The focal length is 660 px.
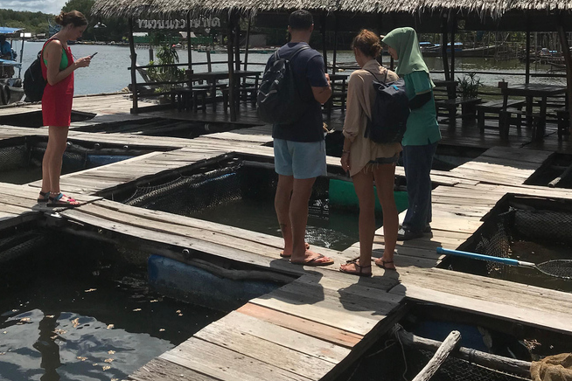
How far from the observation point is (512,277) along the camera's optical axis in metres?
5.84

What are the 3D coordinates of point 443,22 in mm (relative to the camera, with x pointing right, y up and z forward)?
(2811, 2998, 11675)

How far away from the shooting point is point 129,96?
15959 millimetres

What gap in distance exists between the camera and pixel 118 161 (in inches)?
359

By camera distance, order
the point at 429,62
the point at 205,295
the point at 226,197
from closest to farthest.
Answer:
the point at 205,295, the point at 226,197, the point at 429,62

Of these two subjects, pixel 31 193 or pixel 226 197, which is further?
pixel 226 197

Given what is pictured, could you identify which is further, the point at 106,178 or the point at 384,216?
the point at 106,178

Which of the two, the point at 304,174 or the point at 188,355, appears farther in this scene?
the point at 304,174

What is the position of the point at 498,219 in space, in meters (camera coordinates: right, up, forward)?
(1.97, -0.27, 6.11)

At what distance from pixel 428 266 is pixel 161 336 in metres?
1.95

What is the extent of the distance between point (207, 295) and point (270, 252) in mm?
619

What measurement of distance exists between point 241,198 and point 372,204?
15.2ft

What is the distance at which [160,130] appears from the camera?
1179 cm

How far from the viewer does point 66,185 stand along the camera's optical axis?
22.4 ft

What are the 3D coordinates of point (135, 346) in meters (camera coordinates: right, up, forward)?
(-1.05, -1.08, 4.60)

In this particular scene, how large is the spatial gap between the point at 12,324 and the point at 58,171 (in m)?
1.45

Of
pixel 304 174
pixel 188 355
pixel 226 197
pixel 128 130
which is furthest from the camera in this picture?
pixel 128 130

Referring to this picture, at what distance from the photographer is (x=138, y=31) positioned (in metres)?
13.9

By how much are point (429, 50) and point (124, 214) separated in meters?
29.7

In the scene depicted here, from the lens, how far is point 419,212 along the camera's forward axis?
16.5ft

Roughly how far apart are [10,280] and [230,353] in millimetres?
3186

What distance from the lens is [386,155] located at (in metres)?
3.99

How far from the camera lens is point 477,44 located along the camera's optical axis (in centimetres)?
3820
